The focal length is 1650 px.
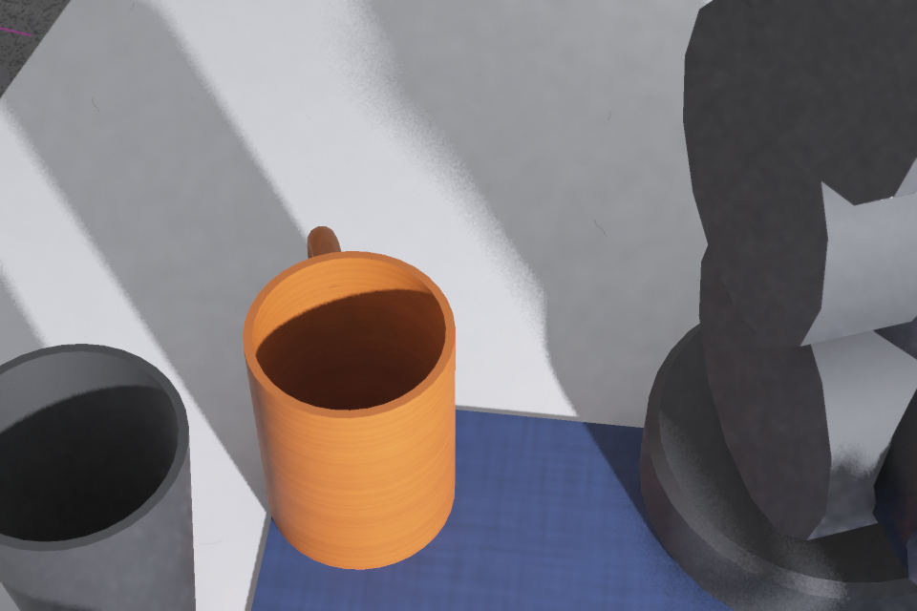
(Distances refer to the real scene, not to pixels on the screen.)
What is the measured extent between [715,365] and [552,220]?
157 mm

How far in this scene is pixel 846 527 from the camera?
1.573 ft

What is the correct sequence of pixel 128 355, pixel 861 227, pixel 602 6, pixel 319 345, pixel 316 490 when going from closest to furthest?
1. pixel 861 227
2. pixel 128 355
3. pixel 316 490
4. pixel 319 345
5. pixel 602 6

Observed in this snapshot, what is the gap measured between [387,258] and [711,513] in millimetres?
135

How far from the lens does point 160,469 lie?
1.703 ft

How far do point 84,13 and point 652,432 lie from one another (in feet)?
1.142

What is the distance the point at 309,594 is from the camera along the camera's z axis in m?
0.559

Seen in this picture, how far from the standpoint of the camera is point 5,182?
2.234ft

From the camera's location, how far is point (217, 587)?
56.2 centimetres

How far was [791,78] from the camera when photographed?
1.316 ft

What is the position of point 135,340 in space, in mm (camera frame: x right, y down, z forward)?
(-124, 13, 629)

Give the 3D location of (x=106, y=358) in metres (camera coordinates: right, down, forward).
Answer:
(-0.105, 0.016, 0.493)

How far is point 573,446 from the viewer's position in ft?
1.960

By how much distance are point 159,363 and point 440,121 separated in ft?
0.548

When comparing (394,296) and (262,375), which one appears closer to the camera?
(262,375)

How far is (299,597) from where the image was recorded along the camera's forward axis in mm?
558

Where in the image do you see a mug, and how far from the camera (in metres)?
(351, 361), 0.578 metres

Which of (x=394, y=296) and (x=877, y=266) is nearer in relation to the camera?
(x=877, y=266)
